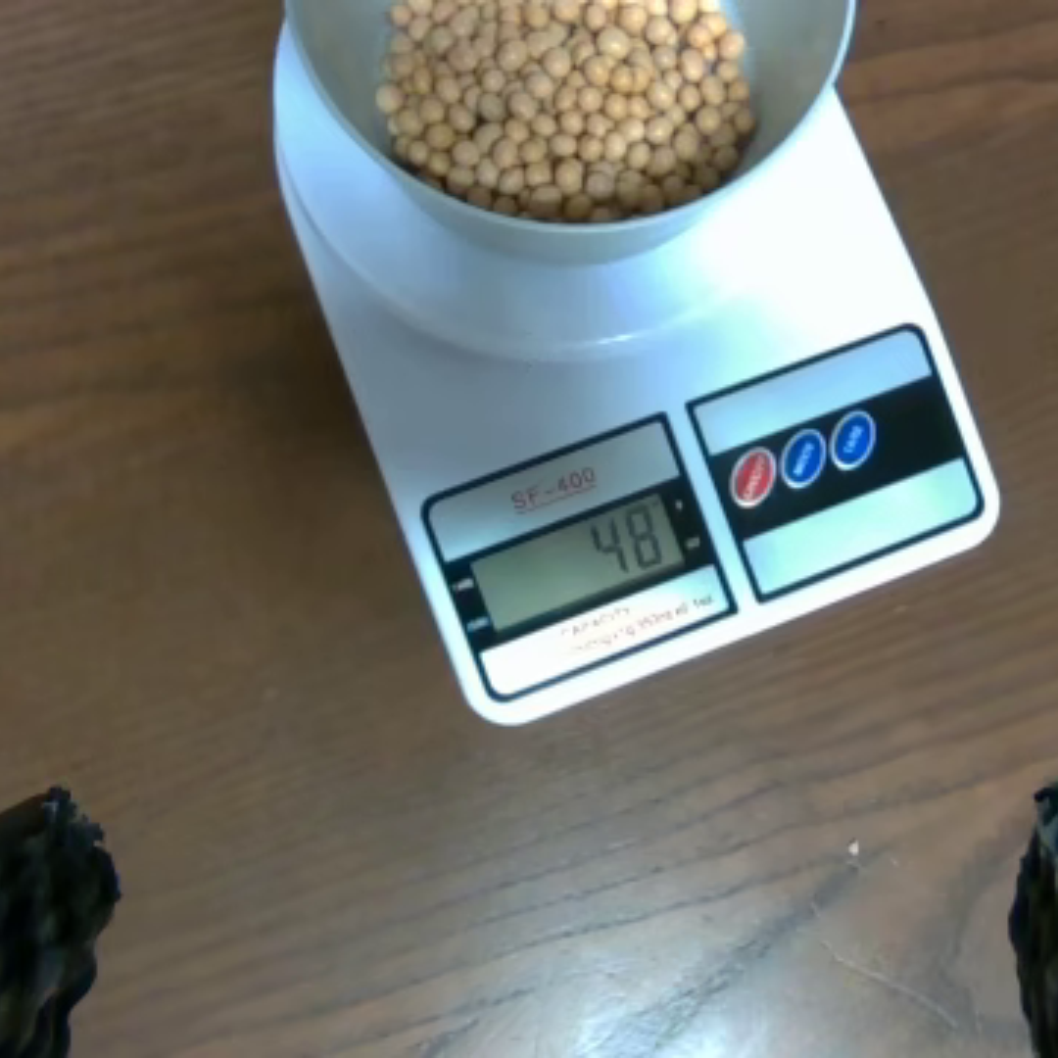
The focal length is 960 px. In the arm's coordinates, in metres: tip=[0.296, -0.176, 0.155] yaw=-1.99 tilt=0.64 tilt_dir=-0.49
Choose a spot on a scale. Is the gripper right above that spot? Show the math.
Scale: pixel (674, 439)
Spot straight below the gripper: (532, 765)
Error right in the image: about 0.036 m
Error up in the image: about 0.086 m
Image right, in the arm's axes = (cos(yaw), sin(yaw)) = (cos(-1.99), sin(-1.99)) = (-0.407, -0.913)
Image up, in the arm's axes = (-sin(yaw), cos(yaw)) = (0.913, -0.407)
Move = error right * image right + error up * image up = 0.036 * (-0.407, -0.913) + 0.086 * (0.913, -0.407) = (0.064, -0.068) m
New position = tip + move = (0.296, -0.176) + (0.064, -0.068) = (0.360, -0.244) m
Length of the move = sqrt(0.064^2 + (-0.068)^2) = 0.093 m
Lined up (within 0.02 m)? 0.093 >= 0.02, so no
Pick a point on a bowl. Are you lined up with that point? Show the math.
Bowl: pixel (556, 245)
Spot straight below the gripper: (532, 765)
Error right in the image: about 0.002 m
Error up in the image: about 0.111 m
Image right, in the arm's axes = (cos(yaw), sin(yaw)) = (cos(-1.99), sin(-1.99)) = (-0.407, -0.913)
Image up, in the arm's axes = (-sin(yaw), cos(yaw)) = (0.913, -0.407)
Move = error right * image right + error up * image up = 0.002 * (-0.407, -0.913) + 0.111 * (0.913, -0.407) = (0.101, -0.047) m
New position = tip + move = (0.296, -0.176) + (0.101, -0.047) = (0.397, -0.223) m
Length of the move = sqrt(0.101^2 + (-0.047)^2) = 0.111 m
Lined up (within 0.02 m)? 0.111 >= 0.02, so no
